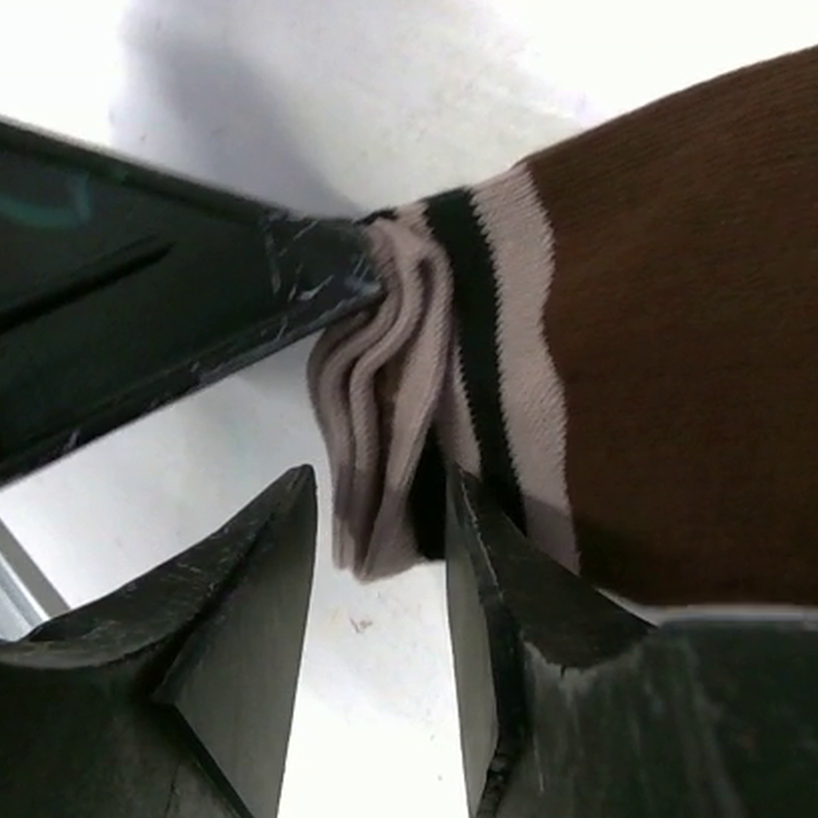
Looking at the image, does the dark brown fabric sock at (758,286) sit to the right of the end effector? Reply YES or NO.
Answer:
YES
